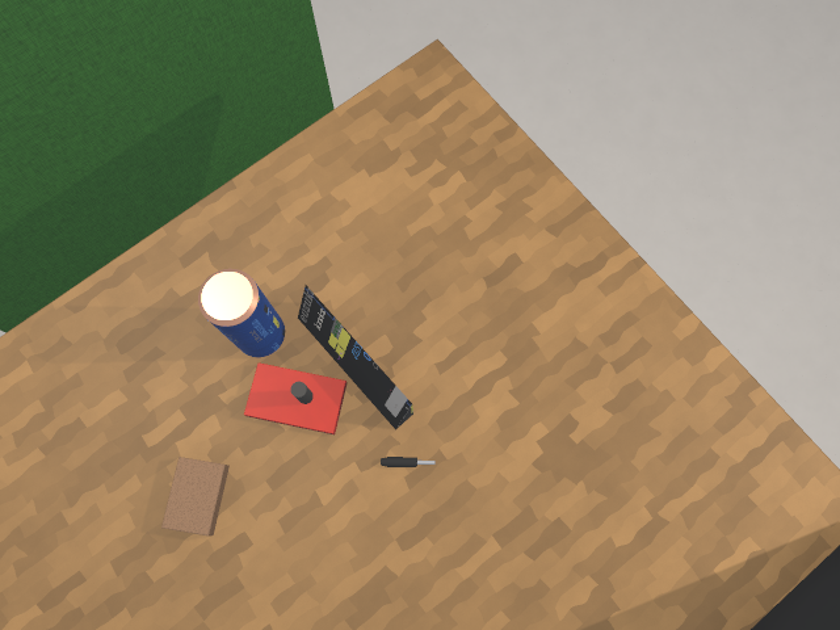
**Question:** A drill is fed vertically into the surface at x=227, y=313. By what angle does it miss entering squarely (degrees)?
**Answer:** 1°

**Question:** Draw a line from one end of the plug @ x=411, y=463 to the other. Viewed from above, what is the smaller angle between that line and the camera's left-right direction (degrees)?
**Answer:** 1°

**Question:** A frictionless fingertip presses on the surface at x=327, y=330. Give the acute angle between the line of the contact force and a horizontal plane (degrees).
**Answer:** 21°

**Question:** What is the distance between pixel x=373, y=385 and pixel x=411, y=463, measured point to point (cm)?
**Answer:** 9 cm

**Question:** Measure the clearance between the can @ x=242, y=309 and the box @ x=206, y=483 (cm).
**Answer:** 11 cm

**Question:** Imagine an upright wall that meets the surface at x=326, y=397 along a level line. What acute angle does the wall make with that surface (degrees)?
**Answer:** 90°

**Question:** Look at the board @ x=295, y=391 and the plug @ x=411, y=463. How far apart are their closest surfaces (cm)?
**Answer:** 5 cm

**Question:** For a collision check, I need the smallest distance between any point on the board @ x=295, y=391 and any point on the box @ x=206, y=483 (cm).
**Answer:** 5 cm

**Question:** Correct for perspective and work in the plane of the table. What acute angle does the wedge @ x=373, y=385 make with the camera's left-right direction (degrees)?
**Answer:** 48°

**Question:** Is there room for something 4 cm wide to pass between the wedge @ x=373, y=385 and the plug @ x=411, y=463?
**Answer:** no

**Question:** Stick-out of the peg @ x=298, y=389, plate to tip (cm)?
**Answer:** 4 cm

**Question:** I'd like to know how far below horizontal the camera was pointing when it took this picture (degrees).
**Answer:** 74°

